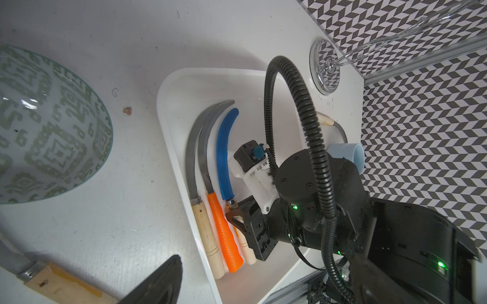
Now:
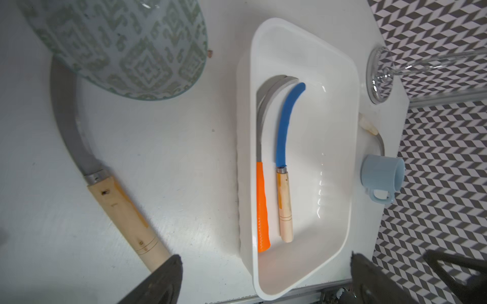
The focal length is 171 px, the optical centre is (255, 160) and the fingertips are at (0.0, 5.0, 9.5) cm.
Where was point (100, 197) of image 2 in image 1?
[40, 288]
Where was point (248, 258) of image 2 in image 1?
[212, 289]
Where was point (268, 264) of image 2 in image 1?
[235, 287]
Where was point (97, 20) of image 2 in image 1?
out of view
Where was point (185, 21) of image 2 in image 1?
[83, 100]
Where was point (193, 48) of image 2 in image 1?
[99, 122]
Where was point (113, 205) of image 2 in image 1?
[56, 291]
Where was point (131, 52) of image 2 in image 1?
[36, 142]
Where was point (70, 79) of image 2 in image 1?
out of view
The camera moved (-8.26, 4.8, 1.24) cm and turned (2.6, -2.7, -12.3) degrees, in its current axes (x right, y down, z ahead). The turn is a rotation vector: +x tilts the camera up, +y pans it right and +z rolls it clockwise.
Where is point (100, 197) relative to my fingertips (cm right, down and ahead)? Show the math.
Match in image 1: (40, 288)
Lens distortion: small
With the camera's turn undone = (40, 288) rotated by (-2.6, 2.7, 12.3) degrees = (32, 245)
Shift in x = 32 − 100 = -68 px
Pixels from centre = 32 − 255 = -223 px
Depth = (focal length × move right − pixels from centre × move ahead) / shift = (171 × (-8.26) − (-223) × 1.24) / (-68) = (-1412.46 − (-276.52)) / (-68) = -1135.94 / (-68) = 16.7 cm
Right of the camera ≈ -15.3 cm
Down from the camera ≈ 3.3 cm
From the fingertips = (right, down, depth) − fingertips = (-15.3, 3.3, 16.7) − (0.0, 5.0, 9.5) = (-15.3, -1.7, 7.2) cm
Between the fingers? no
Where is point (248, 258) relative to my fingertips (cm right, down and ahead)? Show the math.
Match in image 1: (212, 289)
Lens distortion: small
With the camera's turn undone = (212, 289) rotated by (-2.6, 2.7, 12.3) degrees = (191, 288)
Shift in x = 191 − 248 = -57 px
Pixels from centre = 191 − 255 = -64 px
Depth = (focal length × move right − pixels from centre × move ahead) / shift = (171 × (-8.26) − (-64) × 1.24) / (-57) = (-1412.46 − (-79.36)) / (-57) = -1333.1 / (-57) = 23.4 cm
Right of the camera ≈ -1.0 cm
Down from the camera ≈ 12.6 cm
From the fingertips = (right, down, depth) − fingertips = (-1.0, 12.6, 23.4) − (0.0, 5.0, 9.5) = (-1.0, 7.6, 13.9) cm
Between the fingers? no
